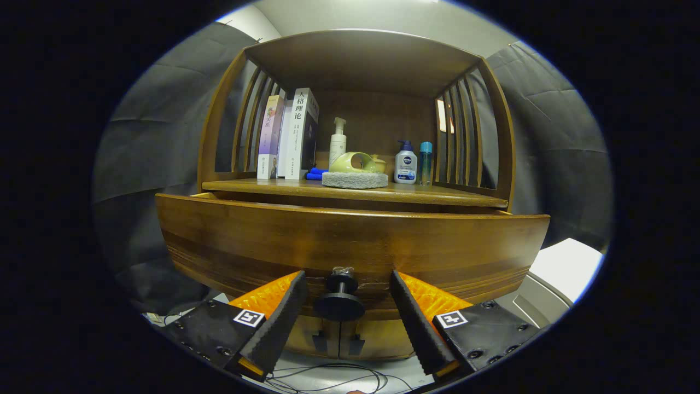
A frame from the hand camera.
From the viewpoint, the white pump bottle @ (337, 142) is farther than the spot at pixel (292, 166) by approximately 2.8 inches.
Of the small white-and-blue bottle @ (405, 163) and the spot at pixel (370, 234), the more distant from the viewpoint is the small white-and-blue bottle @ (405, 163).
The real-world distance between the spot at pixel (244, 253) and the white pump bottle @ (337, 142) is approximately 15.2 inches.
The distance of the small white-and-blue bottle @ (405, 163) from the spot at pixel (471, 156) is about 7.3 inches.
